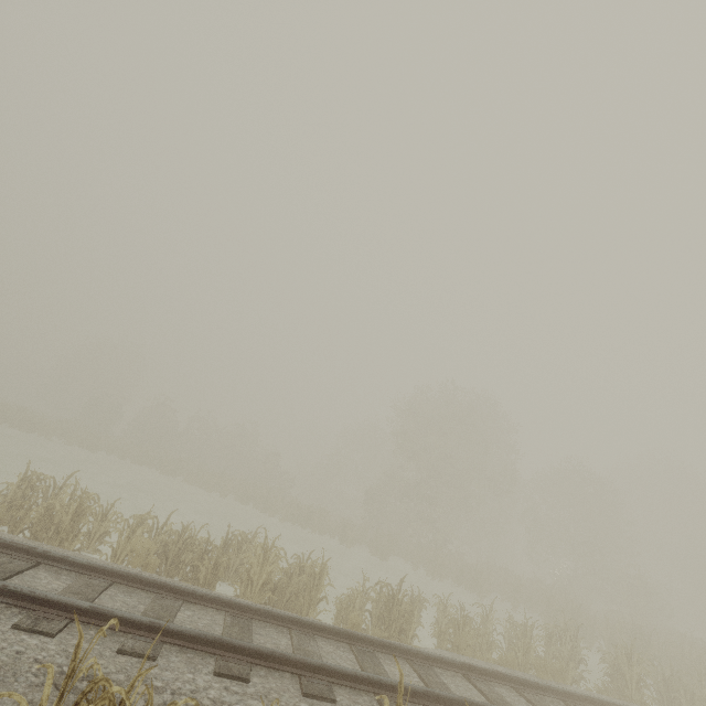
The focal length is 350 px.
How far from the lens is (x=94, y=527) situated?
9227 mm

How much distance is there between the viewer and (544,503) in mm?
32031

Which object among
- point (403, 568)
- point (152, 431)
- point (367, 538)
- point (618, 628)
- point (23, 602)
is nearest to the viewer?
point (23, 602)

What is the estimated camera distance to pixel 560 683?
358 inches

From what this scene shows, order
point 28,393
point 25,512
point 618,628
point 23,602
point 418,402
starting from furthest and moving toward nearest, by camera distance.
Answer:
point 28,393 → point 418,402 → point 618,628 → point 25,512 → point 23,602

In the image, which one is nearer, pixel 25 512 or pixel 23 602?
pixel 23 602

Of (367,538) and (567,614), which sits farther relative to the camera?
(367,538)

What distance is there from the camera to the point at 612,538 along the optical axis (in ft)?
103

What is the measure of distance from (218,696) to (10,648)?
93.7 inches

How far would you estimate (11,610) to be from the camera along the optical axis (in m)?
4.52

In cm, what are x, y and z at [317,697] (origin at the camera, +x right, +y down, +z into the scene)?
(-48, 465, 476)

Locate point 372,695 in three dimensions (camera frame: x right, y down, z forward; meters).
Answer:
(0.29, 5.15, 5.31)

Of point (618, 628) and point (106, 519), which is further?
point (618, 628)

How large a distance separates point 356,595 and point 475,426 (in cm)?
2222

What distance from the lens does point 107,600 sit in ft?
18.1

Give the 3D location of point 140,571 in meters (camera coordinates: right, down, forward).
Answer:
(-4.45, 4.59, 7.39)

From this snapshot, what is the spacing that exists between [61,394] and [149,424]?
21.7 m

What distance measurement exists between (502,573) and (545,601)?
6.70m

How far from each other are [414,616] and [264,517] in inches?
776
